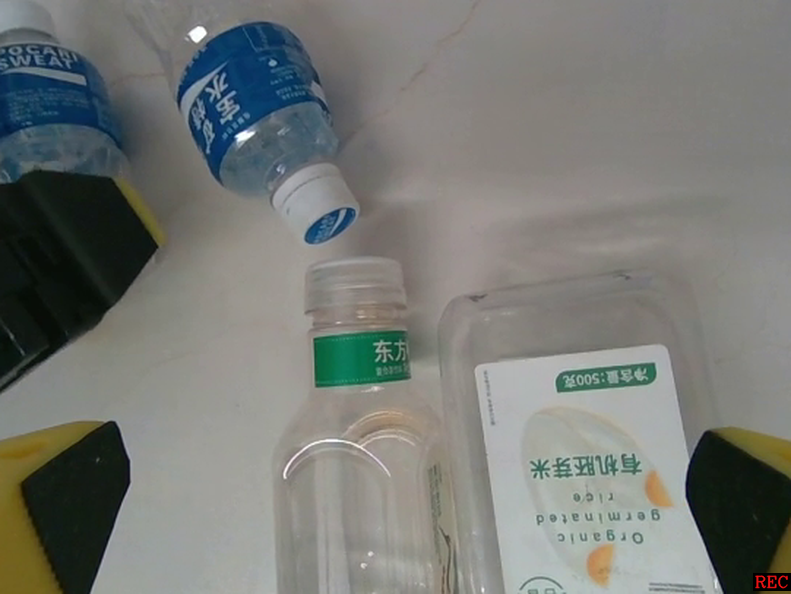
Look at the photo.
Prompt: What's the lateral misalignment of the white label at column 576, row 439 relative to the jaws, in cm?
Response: Right 5.3 cm.

